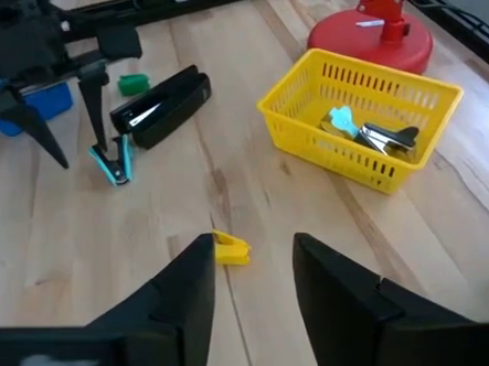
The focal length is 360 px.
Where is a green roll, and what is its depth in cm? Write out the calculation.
Position in the image: (133, 81)
Edges: (117, 84), (149, 84)
Span in the image = 149 - 117 = 32 px
Real span: about 4.0 cm
Depth = focal length * real span / span in the image = 360 * 4.0 / 32 = 45.0 cm
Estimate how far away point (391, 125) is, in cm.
37.0
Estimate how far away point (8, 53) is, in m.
0.293
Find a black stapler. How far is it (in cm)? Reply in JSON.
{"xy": [157, 106], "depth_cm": 40.0}
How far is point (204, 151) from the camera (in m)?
0.387
